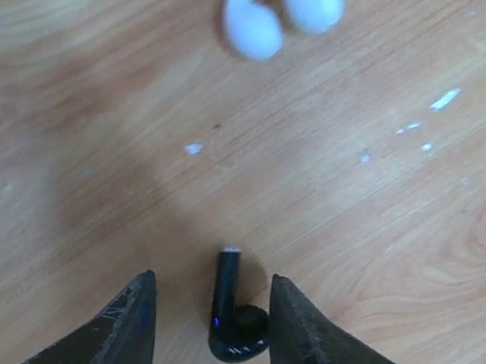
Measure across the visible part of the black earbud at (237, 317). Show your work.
Actual size ~ 3.3 cm
Opposite edges: (237, 250), (237, 362)
Size in the image = 362 - 250 = 112 px
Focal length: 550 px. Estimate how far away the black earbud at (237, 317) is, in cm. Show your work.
Distance from the camera = focal length * actual size / size in the image = 550 * 3.3 / 112 = 16.2 cm
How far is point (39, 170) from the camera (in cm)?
14.0
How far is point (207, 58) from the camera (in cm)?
13.9
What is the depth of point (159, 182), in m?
0.14
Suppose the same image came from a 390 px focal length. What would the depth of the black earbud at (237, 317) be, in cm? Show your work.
Distance from the camera = focal length * actual size / size in the image = 390 * 3.3 / 112 = 11.5 cm
